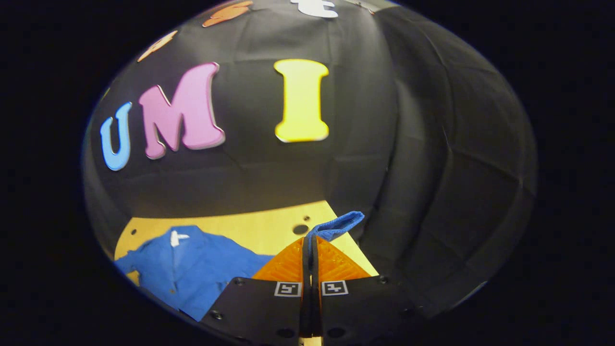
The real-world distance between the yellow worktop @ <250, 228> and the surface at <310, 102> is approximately 51.4cm.
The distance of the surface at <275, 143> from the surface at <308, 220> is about 32.4cm.
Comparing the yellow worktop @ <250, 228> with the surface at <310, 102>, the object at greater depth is the yellow worktop @ <250, 228>.
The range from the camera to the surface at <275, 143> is 45.9cm.
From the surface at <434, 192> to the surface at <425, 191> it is 3.9cm.
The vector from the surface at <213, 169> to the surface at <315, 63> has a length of 51.0cm.
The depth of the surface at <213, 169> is 44.8cm.
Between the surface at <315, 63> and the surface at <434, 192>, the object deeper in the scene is the surface at <434, 192>.
